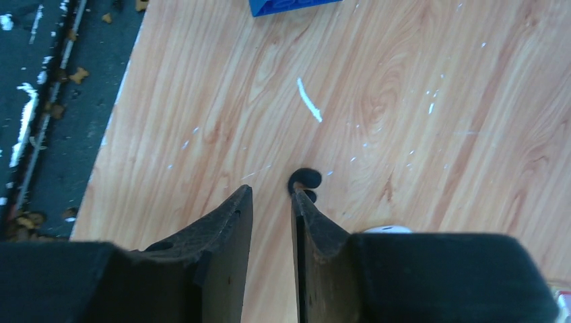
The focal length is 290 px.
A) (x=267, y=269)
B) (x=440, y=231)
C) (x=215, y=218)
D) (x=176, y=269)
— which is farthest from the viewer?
(x=440, y=231)

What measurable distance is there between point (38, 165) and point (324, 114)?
18.2cm

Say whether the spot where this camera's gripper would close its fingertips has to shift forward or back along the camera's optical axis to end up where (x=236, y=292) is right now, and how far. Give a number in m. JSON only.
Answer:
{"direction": "back", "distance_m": 0.045}

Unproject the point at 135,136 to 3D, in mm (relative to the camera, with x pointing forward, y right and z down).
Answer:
(169, -87, -14)

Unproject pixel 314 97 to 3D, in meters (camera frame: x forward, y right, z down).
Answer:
(0.200, 0.022, -0.043)

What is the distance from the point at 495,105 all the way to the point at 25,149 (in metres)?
0.345

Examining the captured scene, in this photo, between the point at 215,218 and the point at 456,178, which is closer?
the point at 215,218

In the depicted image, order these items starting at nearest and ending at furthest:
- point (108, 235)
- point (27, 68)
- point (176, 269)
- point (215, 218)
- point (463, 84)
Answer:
1. point (176, 269)
2. point (215, 218)
3. point (27, 68)
4. point (108, 235)
5. point (463, 84)

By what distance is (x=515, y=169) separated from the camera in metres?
0.277

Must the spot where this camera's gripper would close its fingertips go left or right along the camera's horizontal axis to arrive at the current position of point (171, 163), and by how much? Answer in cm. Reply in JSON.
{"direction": "left", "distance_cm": 6.3}

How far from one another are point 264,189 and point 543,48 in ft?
0.920

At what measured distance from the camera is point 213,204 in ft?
0.630

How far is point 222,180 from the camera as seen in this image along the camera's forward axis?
0.625 ft

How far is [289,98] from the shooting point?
194 mm

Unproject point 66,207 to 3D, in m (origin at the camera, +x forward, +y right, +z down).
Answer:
(0.181, -0.136, 0.030)

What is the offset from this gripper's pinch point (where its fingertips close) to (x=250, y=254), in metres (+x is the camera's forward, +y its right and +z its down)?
(0.058, -0.017, 0.050)

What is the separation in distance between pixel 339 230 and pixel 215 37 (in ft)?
0.455

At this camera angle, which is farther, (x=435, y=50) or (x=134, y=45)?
(x=435, y=50)

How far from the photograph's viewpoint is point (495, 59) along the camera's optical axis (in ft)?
0.798

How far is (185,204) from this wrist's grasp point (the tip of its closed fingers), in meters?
0.068

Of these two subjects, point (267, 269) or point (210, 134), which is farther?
point (267, 269)

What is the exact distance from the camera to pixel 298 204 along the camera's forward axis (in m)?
0.118

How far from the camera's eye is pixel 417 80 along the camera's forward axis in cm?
22.3

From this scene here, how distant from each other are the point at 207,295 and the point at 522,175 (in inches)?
13.12

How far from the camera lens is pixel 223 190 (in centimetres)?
19.2

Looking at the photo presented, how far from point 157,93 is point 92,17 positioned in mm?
55

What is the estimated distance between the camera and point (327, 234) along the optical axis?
8.6 centimetres
